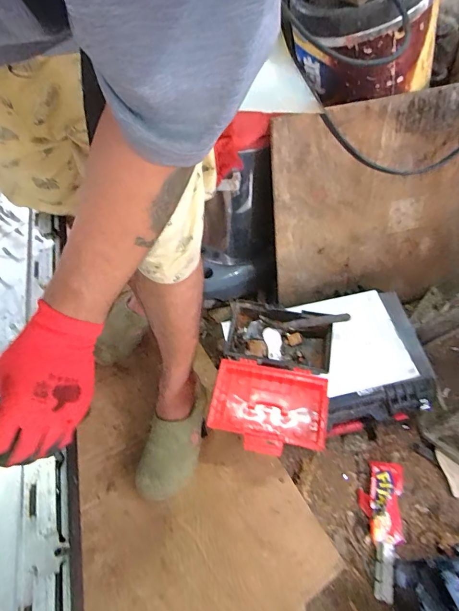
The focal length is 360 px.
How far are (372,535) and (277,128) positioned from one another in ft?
2.55

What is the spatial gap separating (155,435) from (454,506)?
61.2cm

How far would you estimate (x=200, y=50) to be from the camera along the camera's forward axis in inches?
7.94

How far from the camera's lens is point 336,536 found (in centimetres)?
69.5

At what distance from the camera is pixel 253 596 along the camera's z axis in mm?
607

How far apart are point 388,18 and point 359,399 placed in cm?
63.2

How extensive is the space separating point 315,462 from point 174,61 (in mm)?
755

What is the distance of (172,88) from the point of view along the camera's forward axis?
222 mm

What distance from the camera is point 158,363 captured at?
0.90 metres

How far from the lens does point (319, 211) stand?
2.449 ft

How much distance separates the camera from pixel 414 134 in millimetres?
694

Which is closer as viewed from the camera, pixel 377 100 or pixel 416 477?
pixel 377 100

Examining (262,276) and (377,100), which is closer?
(377,100)

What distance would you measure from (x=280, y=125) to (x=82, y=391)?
53.8 centimetres

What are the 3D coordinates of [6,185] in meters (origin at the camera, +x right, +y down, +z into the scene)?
(-0.369, -0.198, 0.597)

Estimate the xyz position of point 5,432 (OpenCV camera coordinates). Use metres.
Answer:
(-0.194, 0.110, 0.313)

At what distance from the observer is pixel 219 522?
672 millimetres

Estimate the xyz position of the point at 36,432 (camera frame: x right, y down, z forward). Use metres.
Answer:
(-0.177, 0.117, 0.332)

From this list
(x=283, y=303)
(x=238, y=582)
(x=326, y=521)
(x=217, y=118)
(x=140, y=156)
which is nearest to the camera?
(x=217, y=118)

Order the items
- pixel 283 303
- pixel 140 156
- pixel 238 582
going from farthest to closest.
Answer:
pixel 283 303, pixel 238 582, pixel 140 156

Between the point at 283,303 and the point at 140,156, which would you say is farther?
the point at 283,303

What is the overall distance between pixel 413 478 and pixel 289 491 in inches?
10.67

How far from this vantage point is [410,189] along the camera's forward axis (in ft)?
2.48
